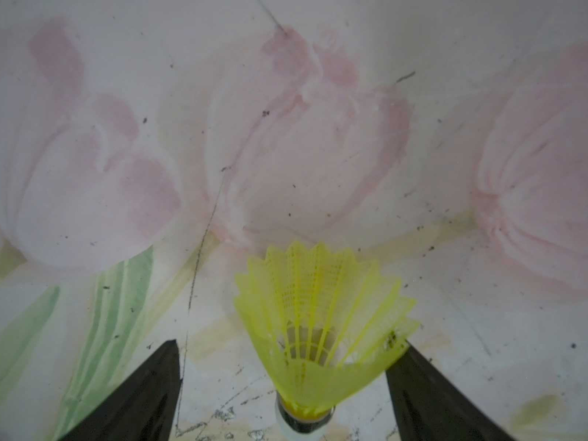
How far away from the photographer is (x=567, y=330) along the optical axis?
0.421 feet

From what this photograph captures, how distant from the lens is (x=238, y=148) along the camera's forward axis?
115 mm

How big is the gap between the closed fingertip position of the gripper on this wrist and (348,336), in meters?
0.044

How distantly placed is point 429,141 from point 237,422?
0.165 meters

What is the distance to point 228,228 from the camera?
120 mm

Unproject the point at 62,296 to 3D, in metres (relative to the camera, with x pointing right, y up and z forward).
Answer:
(-0.120, -0.037, 0.124)

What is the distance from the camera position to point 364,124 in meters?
0.114

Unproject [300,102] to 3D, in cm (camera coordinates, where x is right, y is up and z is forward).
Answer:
(0.2, 5.1, 11.2)

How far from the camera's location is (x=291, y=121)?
11.3 centimetres

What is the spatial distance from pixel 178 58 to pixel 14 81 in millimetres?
79

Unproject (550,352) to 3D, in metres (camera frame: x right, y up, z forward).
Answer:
(0.127, -0.061, 0.130)

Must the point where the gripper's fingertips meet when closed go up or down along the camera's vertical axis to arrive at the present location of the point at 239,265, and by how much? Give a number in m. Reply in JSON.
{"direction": "up", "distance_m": 0.027}

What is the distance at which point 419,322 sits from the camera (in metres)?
0.127

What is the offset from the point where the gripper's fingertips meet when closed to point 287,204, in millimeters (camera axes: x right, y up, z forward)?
(1, 55, 22)

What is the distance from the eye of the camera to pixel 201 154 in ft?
0.377

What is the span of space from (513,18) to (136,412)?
0.643ft

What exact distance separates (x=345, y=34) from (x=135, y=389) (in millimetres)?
145

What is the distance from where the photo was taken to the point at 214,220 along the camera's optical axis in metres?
0.119

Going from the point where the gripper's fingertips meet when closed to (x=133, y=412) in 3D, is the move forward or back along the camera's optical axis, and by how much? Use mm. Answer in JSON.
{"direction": "back", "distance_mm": 29}

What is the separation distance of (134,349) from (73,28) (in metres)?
0.148

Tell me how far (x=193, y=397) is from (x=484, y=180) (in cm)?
17.8

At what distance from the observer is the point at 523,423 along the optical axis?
0.443ft
